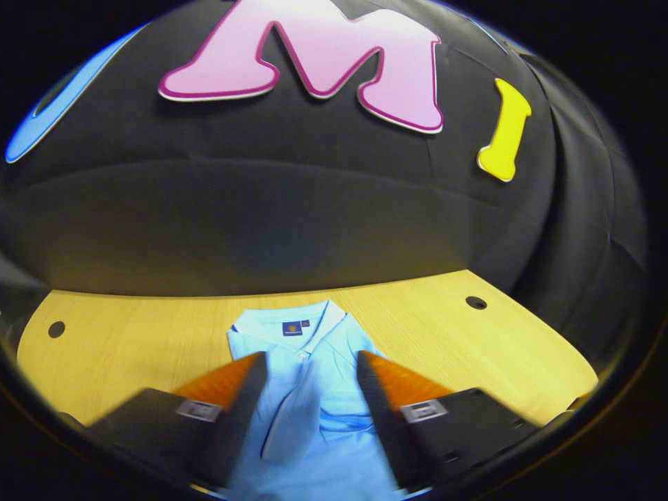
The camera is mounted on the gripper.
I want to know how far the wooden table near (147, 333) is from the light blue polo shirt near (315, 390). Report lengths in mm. 239 millimetres
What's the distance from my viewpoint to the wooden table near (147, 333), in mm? 208 millimetres
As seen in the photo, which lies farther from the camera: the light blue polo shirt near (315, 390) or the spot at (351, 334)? the spot at (351, 334)
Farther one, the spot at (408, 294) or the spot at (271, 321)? the spot at (408, 294)
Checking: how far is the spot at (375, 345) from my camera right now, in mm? 272 millimetres
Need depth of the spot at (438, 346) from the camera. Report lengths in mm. 271 millimetres
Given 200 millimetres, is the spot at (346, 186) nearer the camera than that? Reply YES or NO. NO
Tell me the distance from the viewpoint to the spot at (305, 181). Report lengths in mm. 242 millimetres
